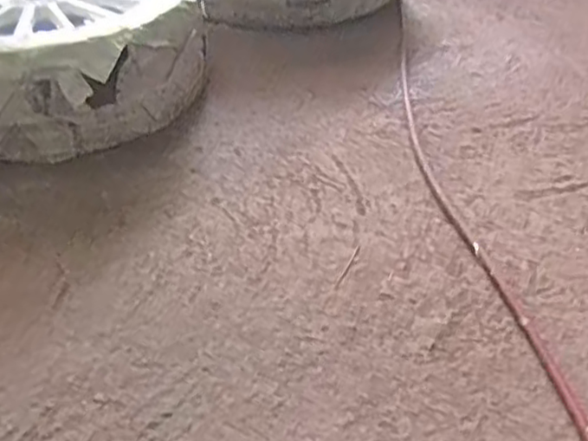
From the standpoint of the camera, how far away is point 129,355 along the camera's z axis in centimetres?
83.5

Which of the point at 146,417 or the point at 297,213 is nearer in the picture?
the point at 146,417

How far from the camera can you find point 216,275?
94.3 cm

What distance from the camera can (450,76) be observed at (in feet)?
4.826

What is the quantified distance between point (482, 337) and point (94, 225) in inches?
22.80

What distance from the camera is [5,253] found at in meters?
0.996

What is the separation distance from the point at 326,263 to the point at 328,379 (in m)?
0.209

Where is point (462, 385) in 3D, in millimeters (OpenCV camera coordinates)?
(196, 191, 790)

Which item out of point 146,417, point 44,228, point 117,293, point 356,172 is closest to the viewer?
point 146,417

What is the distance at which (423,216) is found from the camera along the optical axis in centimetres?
104.9

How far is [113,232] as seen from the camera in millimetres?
1025

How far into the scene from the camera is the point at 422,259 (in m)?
0.974

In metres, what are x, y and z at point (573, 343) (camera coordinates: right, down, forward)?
(0.345, 0.152, 0.835)

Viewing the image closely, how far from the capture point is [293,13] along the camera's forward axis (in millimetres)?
1775

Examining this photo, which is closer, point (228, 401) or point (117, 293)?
point (228, 401)

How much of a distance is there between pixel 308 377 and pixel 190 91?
26.76 inches

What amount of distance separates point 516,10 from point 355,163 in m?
0.843

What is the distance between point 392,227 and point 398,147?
0.784 feet

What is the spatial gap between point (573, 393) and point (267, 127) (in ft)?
2.395

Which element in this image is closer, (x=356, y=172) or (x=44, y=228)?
(x=44, y=228)

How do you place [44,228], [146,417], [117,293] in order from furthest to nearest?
[44,228] > [117,293] > [146,417]

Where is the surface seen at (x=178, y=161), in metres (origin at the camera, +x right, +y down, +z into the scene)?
(-0.195, -0.100, 1.181)

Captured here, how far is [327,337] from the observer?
854 mm
